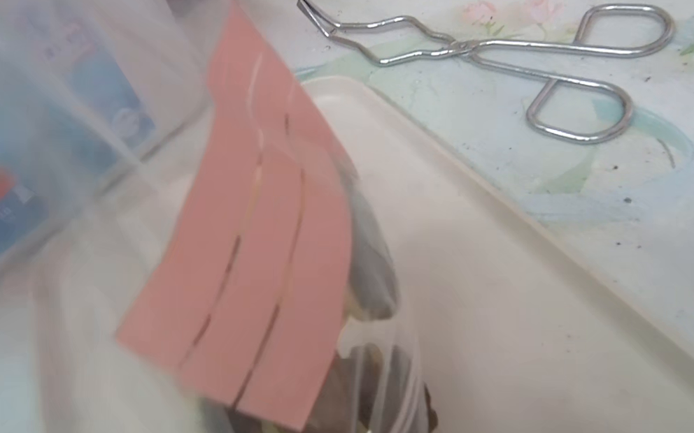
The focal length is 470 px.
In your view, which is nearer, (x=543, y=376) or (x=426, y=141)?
(x=543, y=376)

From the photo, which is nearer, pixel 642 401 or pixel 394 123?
pixel 642 401

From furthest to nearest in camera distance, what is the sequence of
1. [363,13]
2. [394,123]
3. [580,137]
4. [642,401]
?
[363,13], [394,123], [580,137], [642,401]

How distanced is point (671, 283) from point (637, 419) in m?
0.054

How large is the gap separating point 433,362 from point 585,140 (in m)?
0.129

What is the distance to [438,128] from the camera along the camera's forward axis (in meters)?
0.264

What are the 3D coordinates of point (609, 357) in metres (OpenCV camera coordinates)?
(0.091, 0.047, 0.165)

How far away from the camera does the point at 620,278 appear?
18.6cm

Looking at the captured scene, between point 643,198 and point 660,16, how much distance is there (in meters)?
0.127

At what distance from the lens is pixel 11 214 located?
25.9 centimetres

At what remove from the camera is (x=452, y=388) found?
171 mm

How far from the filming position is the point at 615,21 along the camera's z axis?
28.6 centimetres

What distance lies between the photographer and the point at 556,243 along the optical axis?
0.626ft

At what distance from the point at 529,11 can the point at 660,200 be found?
15.9 cm

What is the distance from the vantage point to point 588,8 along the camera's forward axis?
302mm

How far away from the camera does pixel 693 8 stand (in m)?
0.276

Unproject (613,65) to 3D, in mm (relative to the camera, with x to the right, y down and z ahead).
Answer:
(141, -74, 264)

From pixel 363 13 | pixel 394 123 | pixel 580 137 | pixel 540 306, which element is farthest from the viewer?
pixel 363 13

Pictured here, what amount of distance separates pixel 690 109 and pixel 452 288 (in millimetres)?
142

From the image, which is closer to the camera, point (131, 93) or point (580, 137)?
point (580, 137)

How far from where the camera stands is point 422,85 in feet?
0.954

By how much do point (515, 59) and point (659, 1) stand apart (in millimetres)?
87

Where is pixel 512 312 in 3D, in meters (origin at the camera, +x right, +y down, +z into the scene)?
(0.064, 0.036, 0.184)
